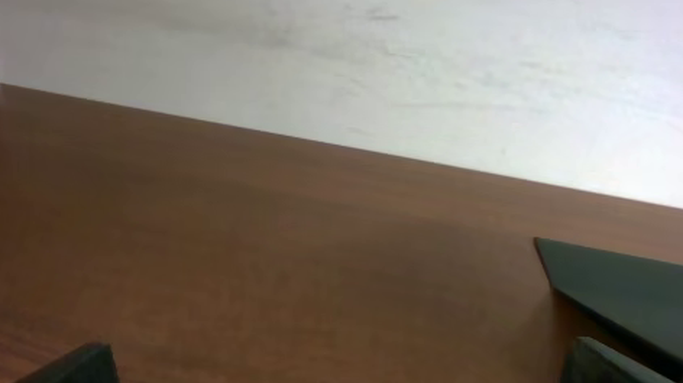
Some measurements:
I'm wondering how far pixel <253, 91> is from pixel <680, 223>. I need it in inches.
about 22 inches
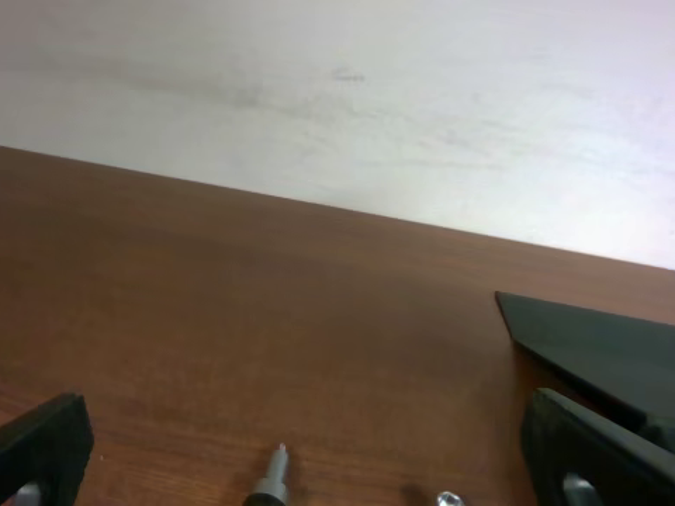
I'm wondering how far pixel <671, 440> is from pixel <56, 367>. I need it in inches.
about 15 inches
